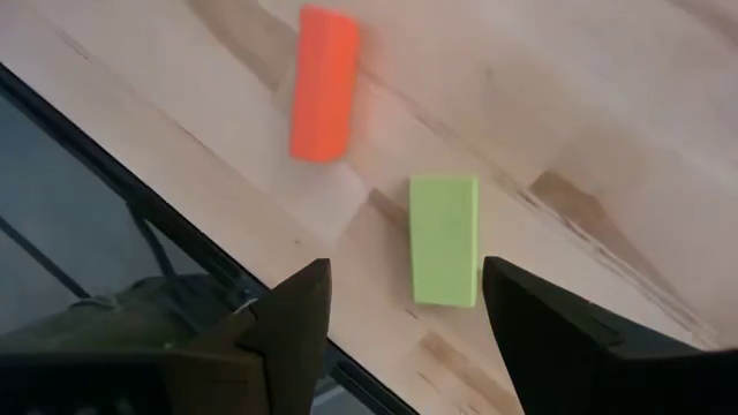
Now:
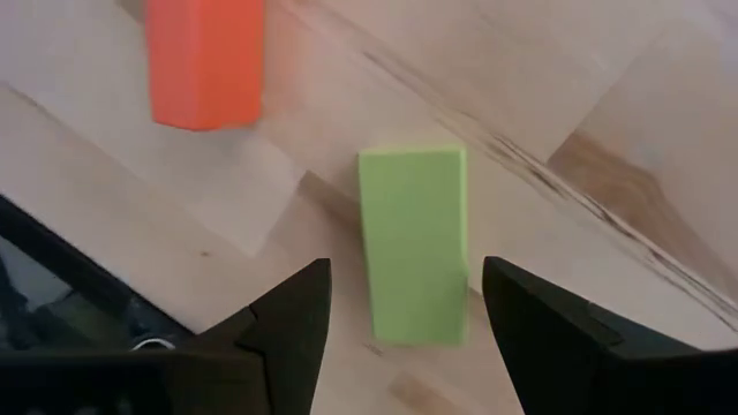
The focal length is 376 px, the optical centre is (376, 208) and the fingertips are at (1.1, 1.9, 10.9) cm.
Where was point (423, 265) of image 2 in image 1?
[448, 253]
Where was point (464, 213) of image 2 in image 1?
[474, 219]
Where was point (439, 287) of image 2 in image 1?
[458, 268]
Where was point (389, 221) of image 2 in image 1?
[427, 223]
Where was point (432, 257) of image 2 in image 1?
[454, 248]
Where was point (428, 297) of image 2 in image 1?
[450, 274]
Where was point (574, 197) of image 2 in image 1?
[547, 210]
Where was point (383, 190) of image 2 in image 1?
[424, 203]
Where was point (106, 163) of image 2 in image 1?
[240, 180]
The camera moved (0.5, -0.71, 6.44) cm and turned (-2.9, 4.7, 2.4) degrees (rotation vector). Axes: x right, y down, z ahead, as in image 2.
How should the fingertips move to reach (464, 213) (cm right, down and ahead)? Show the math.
In image 1: (474, 219)
Lens distortion: small
With the camera's turn undone = (474, 219) rotated by (2.9, -4.7, -2.4) degrees = (442, 197)
Disparity in x = 442 - 464 = -22 px
Pixels from centre = 442 - 376 = 66 px
Depth = (focal length * move right - pixels from centre * move ahead) / disparity = (376 * 0.5 - 66 * 6.44) / (-22) = (188 - 425.04) / (-22) = -237.04 / (-22) = 10.8 cm
Right of the camera = (x - centre x) * depth / focal length = (464 - 376) * 10.8 / 376 = 2.5 cm
Down from the camera = (y - centre y) * depth / focal length = (213 - 208) * 10.8 / 376 = 0.1 cm
Offset = (right, down, depth) - fingertips = (2.5, 0.1, 10.8) - (1.1, 1.9, 10.9) = (1.4, -1.8, -0.1) cm
Between the fingers? maybe
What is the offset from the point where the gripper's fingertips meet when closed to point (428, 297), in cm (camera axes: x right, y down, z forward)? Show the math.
In image 1: (450, 274)
Lens distortion: small
With the camera's turn undone = (450, 274) rotated by (2.9, -4.7, -2.4) degrees = (420, 251)
Disparity in y = 251 - 297 = -46 px
Pixels from centre = 251 - 208 = 43 px
Depth = (focal length * move down - pixels from centre * move ahead) / disparity = (376 * (-0.71) - 43 * 6.44) / (-46) = (-266.96 - 276.92) / (-46) = -543.88 / (-46) = 11.8 cm
Right of the camera = (x - centre x) * depth / focal length = (428 - 376) * 11.8 / 376 = 1.6 cm
Down from the camera = (y - centre y) * depth / focal length = (297 - 208) * 11.8 / 376 = 2.8 cm
Offset = (right, down, depth) - fingertips = (1.6, 2.8, 11.8) - (1.1, 1.9, 10.9) = (0.5, 0.9, 0.9) cm
Between the fingers? maybe
